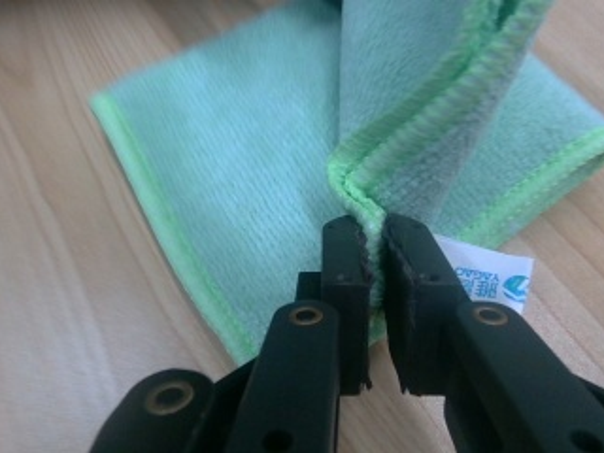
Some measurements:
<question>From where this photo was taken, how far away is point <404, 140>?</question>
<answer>about 98 millimetres</answer>
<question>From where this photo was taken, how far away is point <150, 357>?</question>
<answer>about 124 millimetres</answer>
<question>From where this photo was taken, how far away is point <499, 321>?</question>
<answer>about 67 millimetres</answer>
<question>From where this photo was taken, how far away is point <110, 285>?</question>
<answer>about 134 millimetres</answer>
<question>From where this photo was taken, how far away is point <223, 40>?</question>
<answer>about 168 millimetres</answer>
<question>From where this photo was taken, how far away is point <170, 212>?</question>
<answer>about 129 millimetres</answer>
